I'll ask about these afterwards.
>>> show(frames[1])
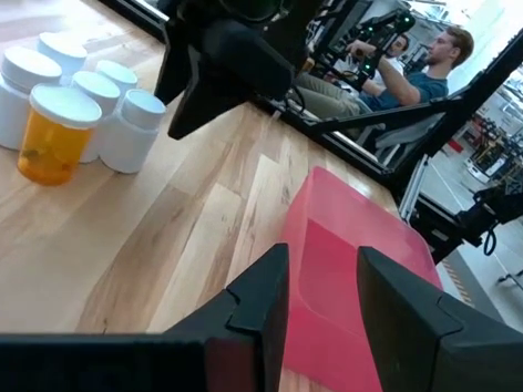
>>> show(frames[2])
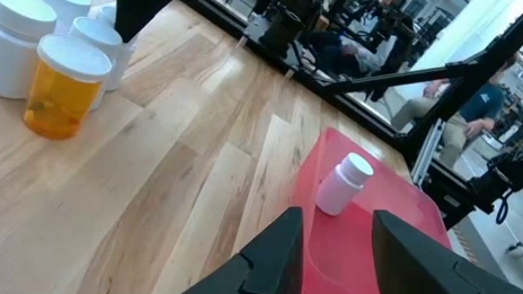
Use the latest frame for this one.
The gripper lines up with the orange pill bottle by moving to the left.
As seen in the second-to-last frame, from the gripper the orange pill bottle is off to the left.
